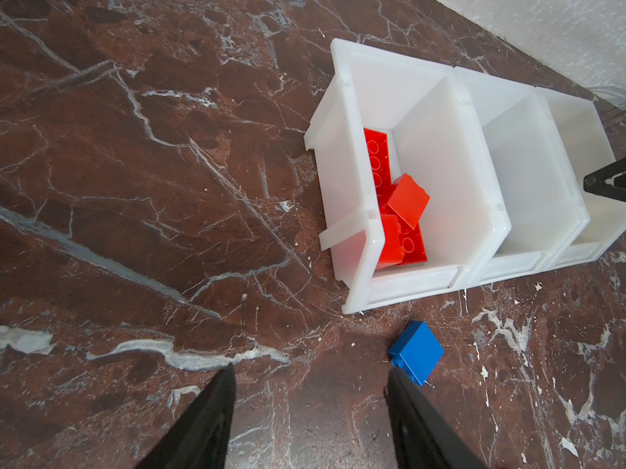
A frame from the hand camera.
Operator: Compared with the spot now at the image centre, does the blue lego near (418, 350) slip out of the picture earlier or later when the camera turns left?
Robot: earlier
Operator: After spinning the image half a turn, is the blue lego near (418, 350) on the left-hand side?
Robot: yes
